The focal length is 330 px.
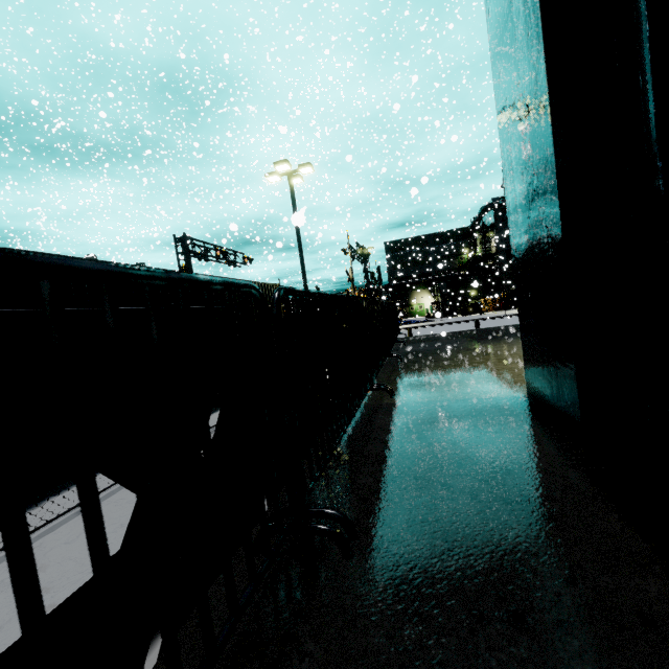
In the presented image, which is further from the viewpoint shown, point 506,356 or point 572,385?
point 506,356

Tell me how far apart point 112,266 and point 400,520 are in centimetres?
130

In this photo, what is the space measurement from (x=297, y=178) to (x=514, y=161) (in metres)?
17.1

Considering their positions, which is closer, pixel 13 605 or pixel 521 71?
pixel 521 71

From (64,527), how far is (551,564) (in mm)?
6148

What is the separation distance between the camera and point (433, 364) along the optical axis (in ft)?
14.9

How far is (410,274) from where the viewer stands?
209 ft

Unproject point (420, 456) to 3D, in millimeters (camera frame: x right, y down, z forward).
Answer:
(478, 675, 1854)

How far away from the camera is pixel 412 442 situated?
2.05 m

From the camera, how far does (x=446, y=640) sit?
83cm

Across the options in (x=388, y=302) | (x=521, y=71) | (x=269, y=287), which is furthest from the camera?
(x=269, y=287)

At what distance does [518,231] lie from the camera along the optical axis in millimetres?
2289

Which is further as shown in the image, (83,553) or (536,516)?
(83,553)

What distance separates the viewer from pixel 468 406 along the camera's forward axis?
2.59m

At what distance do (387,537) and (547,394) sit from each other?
152 cm

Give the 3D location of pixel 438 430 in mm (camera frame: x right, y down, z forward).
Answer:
(682, 627, 2193)

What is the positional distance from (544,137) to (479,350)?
3.81m

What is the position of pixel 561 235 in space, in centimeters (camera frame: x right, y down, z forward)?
(113, -49, 166)

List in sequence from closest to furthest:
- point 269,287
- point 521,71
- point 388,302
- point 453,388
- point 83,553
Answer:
1. point 521,71
2. point 453,388
3. point 83,553
4. point 388,302
5. point 269,287

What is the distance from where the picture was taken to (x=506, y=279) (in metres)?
45.2

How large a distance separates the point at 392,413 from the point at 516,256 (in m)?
1.49

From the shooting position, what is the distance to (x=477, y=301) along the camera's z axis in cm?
4538

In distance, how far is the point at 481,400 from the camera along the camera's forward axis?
268 cm
